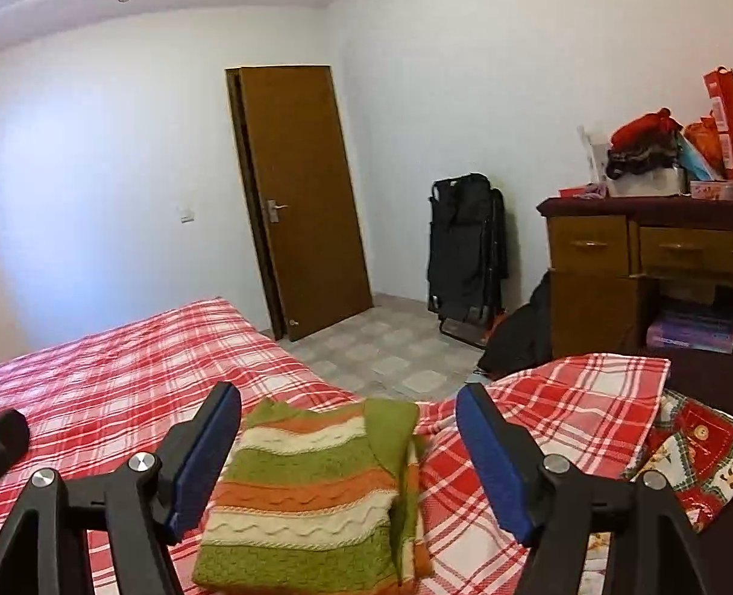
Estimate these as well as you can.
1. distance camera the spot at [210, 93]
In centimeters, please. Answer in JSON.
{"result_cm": 216.2}
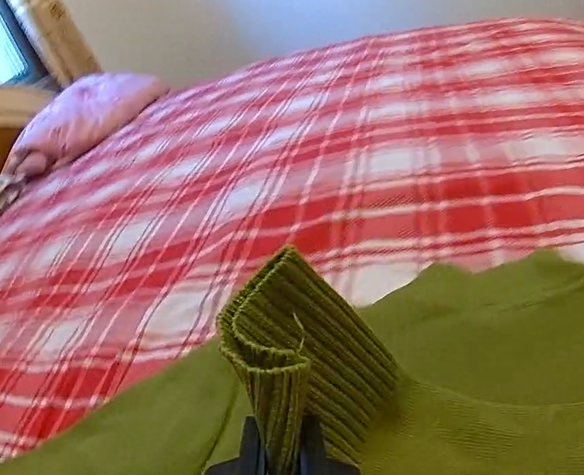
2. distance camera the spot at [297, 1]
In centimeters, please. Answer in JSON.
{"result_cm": 183.8}
